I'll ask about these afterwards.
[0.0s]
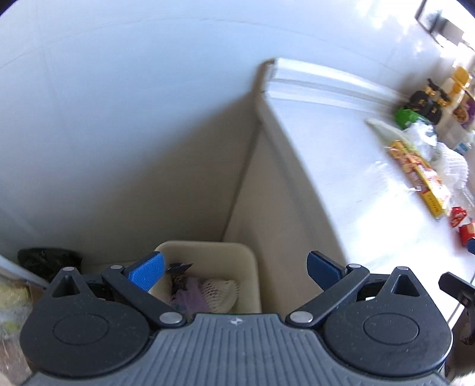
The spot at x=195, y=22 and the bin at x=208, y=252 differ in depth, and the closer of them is the spot at x=195, y=22.
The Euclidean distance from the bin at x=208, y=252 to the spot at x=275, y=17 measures 467 millimetres.
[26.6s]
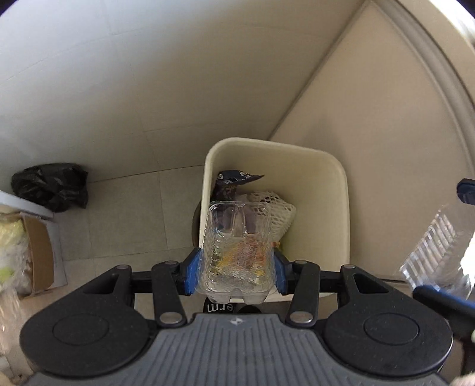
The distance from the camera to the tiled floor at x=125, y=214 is 691 millimetres.
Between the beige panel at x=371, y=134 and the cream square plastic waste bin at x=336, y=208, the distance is 123 millimetres.
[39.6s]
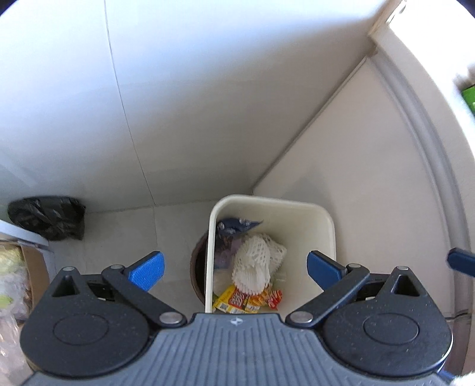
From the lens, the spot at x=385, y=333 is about 46 millimetres away.
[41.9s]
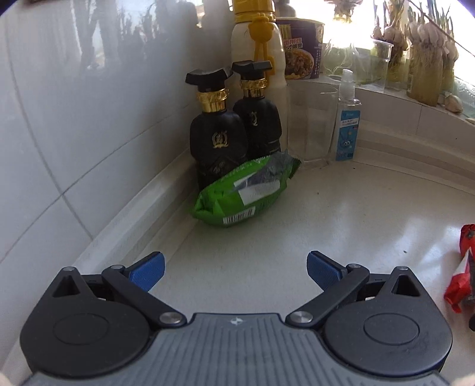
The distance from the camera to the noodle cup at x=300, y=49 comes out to 258 millimetres.
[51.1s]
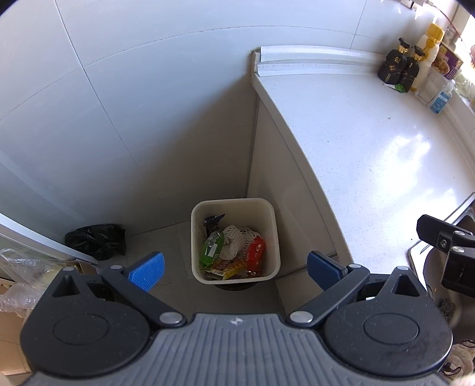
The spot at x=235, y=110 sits 491 millimetres from the camera.
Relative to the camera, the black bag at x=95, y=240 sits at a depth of 807 millimetres.
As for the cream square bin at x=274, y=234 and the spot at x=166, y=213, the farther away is the spot at x=166, y=213.
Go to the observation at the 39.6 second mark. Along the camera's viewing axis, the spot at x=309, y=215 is 388 millimetres out.
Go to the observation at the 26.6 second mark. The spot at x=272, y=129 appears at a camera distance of 509 millimetres.
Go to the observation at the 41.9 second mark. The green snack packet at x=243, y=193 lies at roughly 186 millimetres from the camera.
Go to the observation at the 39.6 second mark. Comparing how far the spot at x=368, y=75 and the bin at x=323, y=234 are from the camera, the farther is the bin at x=323, y=234.
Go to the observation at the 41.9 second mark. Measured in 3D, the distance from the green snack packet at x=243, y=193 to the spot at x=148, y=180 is 89 millimetres.
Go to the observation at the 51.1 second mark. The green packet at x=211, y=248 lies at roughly 607 millimetres from the camera.
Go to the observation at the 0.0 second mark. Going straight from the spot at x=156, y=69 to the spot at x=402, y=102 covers 534 millimetres.
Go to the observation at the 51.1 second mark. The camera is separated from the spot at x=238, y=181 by 819 millimetres.
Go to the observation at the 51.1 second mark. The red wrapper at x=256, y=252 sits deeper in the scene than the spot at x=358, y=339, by 605 millimetres.
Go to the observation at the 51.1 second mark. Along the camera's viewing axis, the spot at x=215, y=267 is 625 millimetres out.
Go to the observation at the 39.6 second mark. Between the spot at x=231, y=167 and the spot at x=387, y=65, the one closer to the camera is the spot at x=387, y=65.
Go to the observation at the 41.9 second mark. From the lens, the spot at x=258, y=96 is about 211 millimetres away.
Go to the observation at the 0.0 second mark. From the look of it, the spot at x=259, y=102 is 326 millimetres from the camera.
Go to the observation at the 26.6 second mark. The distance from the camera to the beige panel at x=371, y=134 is 247 millimetres.
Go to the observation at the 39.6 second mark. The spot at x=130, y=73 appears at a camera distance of 206 millimetres.
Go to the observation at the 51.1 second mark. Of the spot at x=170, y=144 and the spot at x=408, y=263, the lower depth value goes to the spot at x=408, y=263.
